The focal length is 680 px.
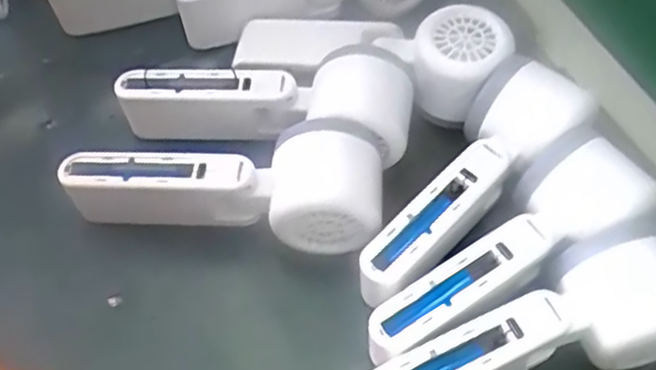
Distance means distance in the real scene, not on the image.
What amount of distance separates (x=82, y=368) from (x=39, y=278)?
0.217 ft

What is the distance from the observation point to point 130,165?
1.169 ft

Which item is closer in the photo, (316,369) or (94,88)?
(316,369)

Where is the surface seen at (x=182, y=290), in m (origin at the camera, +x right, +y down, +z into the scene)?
(-0.078, 0.056, 0.365)

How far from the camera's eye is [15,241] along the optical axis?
15.30 inches

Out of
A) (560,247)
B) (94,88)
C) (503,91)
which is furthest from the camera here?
(94,88)

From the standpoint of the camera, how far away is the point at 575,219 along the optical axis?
33.2cm

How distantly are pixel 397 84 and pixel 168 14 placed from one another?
0.175 m

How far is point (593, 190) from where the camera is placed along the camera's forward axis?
332 mm

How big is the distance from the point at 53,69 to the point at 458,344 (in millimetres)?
313

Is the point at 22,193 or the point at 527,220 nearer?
the point at 527,220

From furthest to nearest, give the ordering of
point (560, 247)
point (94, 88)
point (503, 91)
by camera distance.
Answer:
point (94, 88) → point (503, 91) → point (560, 247)

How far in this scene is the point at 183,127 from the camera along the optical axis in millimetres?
399

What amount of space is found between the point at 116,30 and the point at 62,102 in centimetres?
6.1

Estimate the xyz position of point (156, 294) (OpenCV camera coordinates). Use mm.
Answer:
(-91, 58, 360)

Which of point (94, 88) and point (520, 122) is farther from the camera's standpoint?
point (94, 88)

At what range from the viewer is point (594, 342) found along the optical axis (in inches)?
12.21

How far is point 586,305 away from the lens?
31.4cm

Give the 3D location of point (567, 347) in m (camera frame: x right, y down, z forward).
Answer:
(0.118, 0.080, 0.335)

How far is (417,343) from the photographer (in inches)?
12.12

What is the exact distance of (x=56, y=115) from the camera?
0.413 metres

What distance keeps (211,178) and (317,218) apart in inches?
2.32

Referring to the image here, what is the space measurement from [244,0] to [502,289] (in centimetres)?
23.6
